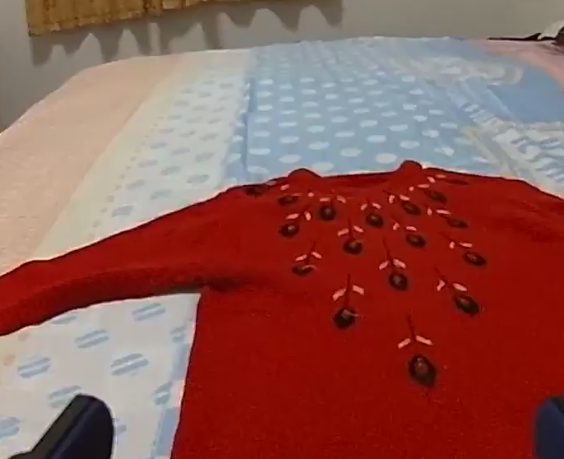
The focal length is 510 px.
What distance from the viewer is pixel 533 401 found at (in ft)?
0.91

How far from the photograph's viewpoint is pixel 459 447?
0.26 m

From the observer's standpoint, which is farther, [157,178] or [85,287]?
[157,178]

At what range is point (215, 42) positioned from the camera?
2331 millimetres

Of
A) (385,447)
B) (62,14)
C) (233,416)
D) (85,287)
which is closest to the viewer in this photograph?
(385,447)

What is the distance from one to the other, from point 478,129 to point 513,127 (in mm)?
67

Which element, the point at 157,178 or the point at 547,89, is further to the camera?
the point at 547,89

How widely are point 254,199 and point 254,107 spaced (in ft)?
1.31

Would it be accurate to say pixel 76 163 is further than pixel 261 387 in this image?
Yes

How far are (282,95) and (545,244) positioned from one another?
67.6cm

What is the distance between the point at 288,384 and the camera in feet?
1.08

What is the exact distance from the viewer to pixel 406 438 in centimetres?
27.2

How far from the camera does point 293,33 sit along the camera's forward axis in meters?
2.33

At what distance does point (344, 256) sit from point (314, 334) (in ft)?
0.38

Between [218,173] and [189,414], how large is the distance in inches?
17.04

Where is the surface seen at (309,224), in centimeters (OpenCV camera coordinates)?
(2.9, -0.5, 53.8)

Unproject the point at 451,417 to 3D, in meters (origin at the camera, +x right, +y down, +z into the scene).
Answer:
(0.103, 0.115, 0.280)

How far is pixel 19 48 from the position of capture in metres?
2.24

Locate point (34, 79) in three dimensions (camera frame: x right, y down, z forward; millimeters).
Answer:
(-1299, -791, 2327)

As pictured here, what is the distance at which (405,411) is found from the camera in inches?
11.50

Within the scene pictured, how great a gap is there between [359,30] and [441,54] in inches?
45.24

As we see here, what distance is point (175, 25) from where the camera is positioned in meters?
2.28

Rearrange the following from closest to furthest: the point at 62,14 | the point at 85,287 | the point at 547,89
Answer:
the point at 85,287, the point at 547,89, the point at 62,14
